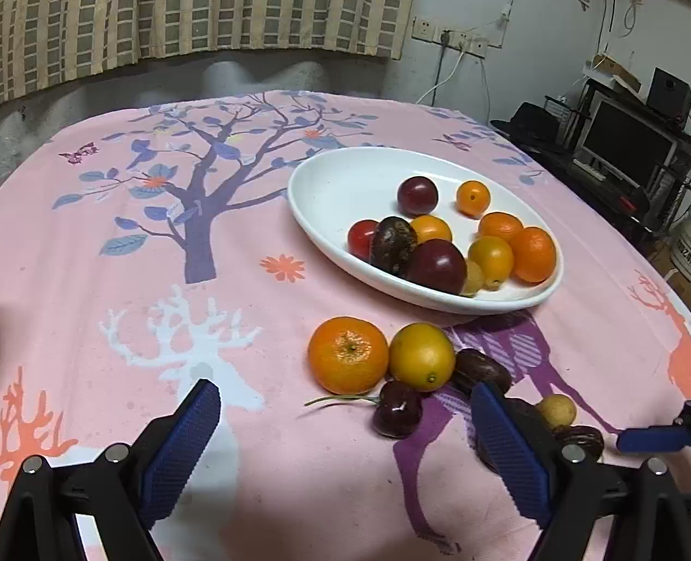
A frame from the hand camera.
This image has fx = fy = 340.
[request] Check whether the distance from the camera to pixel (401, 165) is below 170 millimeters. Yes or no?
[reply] No.
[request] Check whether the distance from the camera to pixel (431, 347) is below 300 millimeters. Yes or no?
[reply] Yes.
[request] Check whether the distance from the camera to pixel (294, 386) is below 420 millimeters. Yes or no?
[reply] Yes.
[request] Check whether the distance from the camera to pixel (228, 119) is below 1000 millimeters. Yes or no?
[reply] Yes.
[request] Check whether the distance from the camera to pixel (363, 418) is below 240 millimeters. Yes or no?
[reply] Yes.
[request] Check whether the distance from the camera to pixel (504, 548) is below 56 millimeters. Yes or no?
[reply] No.
